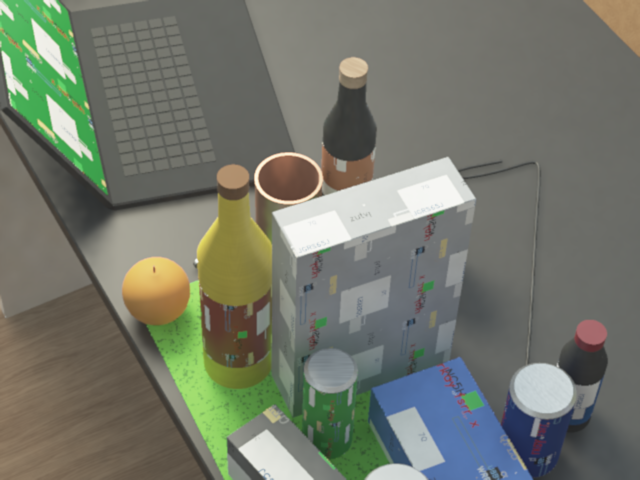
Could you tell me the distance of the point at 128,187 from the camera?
1.748 metres

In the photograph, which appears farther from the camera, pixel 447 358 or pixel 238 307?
pixel 447 358

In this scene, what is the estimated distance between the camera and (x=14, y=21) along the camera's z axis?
5.633 ft

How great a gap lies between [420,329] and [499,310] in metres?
0.161

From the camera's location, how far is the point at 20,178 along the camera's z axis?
2235 millimetres

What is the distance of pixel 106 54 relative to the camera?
1888 millimetres

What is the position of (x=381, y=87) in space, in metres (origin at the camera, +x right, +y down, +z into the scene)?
(0.079, -0.195, 1.882)

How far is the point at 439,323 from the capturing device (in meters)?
1.543

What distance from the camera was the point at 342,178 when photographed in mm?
1665

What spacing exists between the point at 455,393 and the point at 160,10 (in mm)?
723

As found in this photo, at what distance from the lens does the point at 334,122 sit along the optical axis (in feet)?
5.308

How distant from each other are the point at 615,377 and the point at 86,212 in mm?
638

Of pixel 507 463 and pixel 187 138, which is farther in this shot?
pixel 187 138

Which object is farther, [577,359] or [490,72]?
[490,72]

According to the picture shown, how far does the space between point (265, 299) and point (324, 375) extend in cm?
10.5

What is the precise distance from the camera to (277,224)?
1.379 meters

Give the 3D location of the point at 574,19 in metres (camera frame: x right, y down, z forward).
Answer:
(0.341, -0.295, 1.973)
